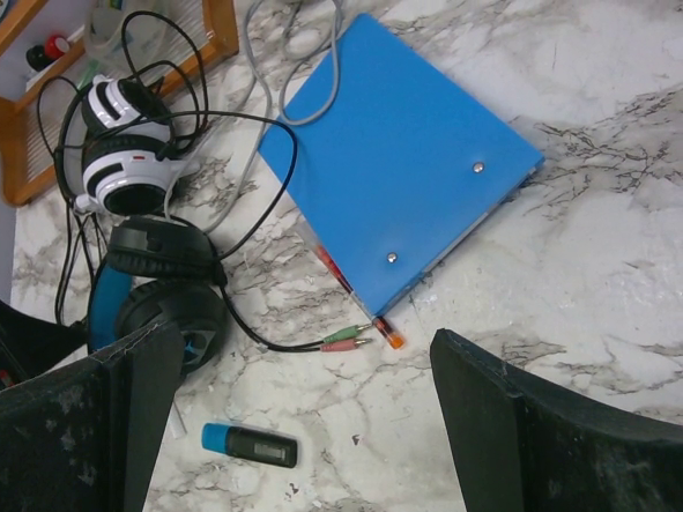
(1) how much to nudge the hand left or right for the white-and-black headphones at 124,172
Tell me briefly.
Solution: Roughly 18.6 centimeters to the left.
(2) how much to nudge the hand left or right for the black headphones at 165,251
Tell me briefly.
Solution: Roughly 12.8 centimeters to the left.
(3) how much to nudge the hand left or right for the plain blue board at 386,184
Tell me briefly.
Solution: Roughly 6.2 centimeters to the right.
(4) Given the gripper's current pointing direction, how far ahead of the fingertips is the white-and-black headphones at 124,172? Tell me briefly.
Solution: About 29.5 centimeters along the axis.
(5) If we only count the gripper's forward direction, how far is the black headphones at 165,251 from the fingertips? Tell me briefly.
Solution: Close to 20.1 centimeters.
(6) How far must the end effector move forward until its tips are level with the plain blue board? Tell me briefly.
Solution: Roughly 20.8 centimeters.
